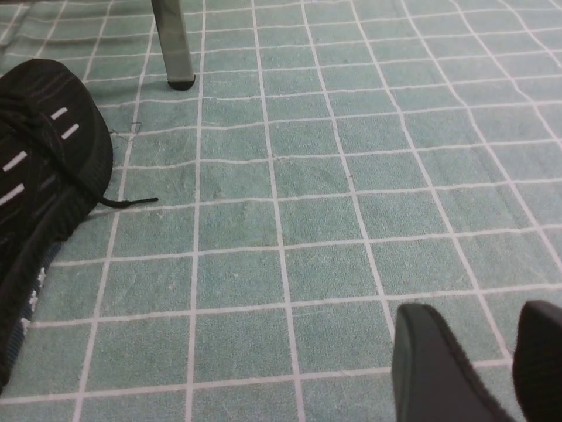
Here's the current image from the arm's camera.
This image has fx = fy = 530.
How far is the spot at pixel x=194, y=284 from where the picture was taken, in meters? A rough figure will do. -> 0.30 meters
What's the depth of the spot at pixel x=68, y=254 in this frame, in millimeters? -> 317 millimeters
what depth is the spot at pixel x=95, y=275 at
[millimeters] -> 305 millimeters
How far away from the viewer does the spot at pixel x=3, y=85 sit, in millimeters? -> 334 millimeters
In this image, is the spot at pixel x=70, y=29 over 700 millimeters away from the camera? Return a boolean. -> false
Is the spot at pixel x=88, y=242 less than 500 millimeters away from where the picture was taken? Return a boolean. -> true
